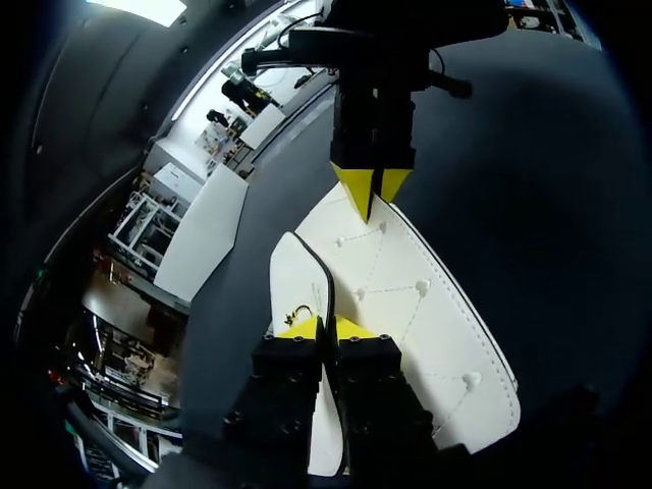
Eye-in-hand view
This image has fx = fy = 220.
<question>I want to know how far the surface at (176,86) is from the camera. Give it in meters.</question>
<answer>2.899 meters</answer>
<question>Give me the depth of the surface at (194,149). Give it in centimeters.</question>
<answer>465.9 centimeters</answer>
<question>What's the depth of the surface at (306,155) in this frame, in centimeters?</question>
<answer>48.7 centimeters</answer>
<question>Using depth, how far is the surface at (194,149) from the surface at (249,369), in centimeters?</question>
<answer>624.4 centimeters</answer>
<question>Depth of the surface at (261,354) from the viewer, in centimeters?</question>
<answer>7.4 centimeters</answer>
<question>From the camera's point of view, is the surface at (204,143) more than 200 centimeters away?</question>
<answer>yes</answer>
